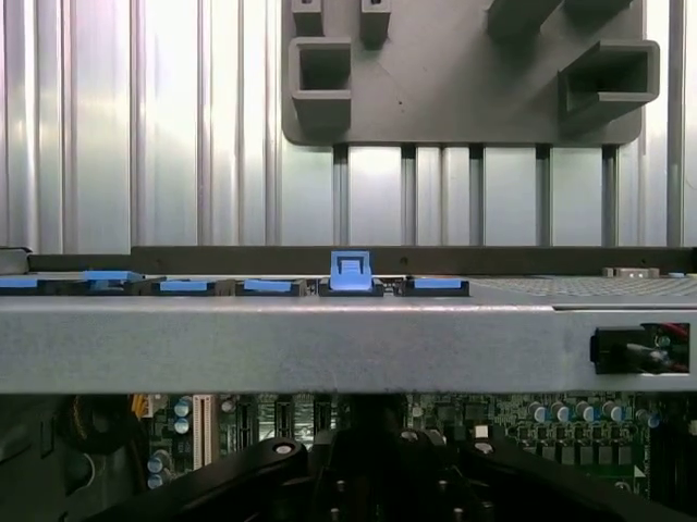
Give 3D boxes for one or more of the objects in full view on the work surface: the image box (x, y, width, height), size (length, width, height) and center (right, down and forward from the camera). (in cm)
gray plastic fixture: [289, 37, 63, 97]; [3.6, 3.0, 4.3]; [-1.4, -8.8, 22.6] cm
gray plastic fixture: [558, 40, 102, 95]; [3.3, 3.3, 4.5]; [13.4, -9.0, 22.8] cm

